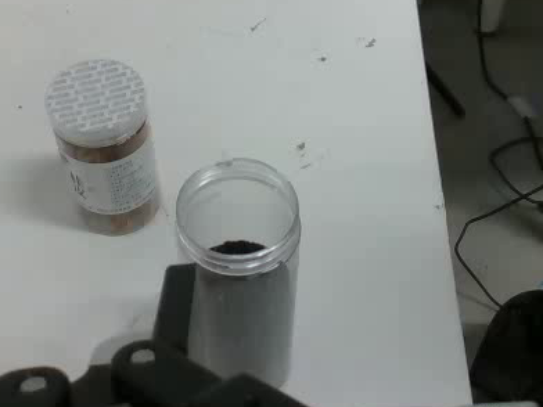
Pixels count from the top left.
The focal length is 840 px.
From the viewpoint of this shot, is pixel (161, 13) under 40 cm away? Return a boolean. false
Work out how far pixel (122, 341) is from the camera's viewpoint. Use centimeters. 55.6 cm
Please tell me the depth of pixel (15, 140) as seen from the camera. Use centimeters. 65.5 cm
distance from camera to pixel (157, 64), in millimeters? 706 mm
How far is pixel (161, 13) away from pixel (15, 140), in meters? 0.182 m
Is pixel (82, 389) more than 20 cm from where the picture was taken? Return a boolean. false
